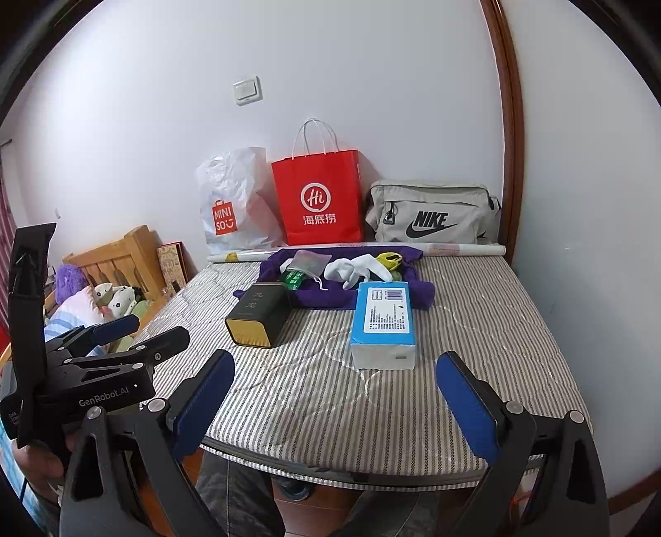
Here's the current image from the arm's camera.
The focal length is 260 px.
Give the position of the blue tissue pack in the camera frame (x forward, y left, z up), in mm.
[359, -68, -60]
